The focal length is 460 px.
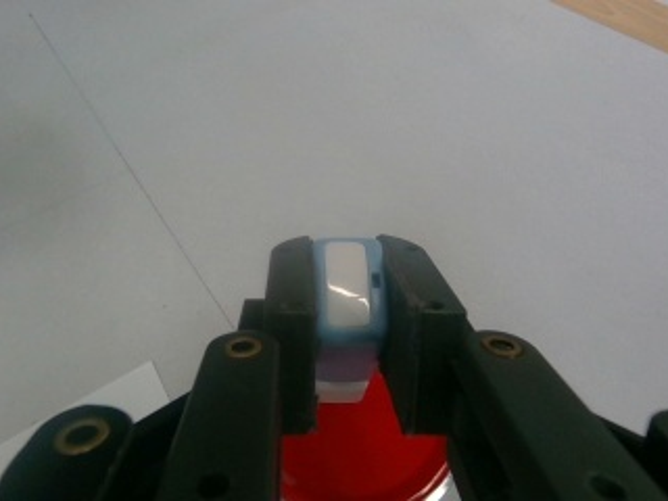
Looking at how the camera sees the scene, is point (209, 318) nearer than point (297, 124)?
Yes

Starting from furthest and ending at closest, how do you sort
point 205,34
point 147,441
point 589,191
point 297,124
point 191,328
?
1. point 205,34
2. point 297,124
3. point 589,191
4. point 191,328
5. point 147,441

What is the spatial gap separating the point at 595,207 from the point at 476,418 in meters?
0.18

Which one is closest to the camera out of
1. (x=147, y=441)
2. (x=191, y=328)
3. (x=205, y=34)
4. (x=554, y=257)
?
(x=147, y=441)

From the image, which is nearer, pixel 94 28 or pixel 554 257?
pixel 554 257

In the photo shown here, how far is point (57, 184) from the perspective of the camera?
217mm

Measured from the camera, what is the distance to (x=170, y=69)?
0.27 meters

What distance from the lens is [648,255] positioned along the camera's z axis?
0.650 ft

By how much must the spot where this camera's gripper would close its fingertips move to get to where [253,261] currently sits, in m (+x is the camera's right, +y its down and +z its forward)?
(-0.036, -0.001, 0.080)

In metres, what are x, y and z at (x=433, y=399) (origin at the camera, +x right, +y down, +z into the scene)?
(0.017, 0.025, 0.078)

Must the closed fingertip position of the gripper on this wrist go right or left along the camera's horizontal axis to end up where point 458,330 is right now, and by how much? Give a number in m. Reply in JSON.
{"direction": "right", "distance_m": 0.019}

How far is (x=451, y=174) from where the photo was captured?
224 mm

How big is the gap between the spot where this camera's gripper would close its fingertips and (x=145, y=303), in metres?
0.10

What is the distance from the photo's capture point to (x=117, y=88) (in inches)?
10.25

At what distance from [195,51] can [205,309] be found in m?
0.19

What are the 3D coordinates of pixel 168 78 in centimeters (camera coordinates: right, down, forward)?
(-10.0, -10.4, 26.7)

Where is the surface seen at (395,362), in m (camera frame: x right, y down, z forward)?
(0.011, 0.020, 0.084)

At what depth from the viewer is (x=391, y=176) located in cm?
22.3

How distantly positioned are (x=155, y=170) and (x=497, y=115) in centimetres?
18.2

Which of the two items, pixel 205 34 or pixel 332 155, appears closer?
pixel 332 155

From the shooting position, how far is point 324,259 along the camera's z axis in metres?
0.09

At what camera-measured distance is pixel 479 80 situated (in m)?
0.27

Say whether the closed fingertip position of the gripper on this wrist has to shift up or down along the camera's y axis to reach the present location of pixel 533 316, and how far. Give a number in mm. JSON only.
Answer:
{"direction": "down", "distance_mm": 19}

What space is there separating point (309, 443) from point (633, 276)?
147mm

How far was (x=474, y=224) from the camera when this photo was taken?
20.6 cm

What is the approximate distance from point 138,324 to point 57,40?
0.23 m

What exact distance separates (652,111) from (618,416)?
175 mm
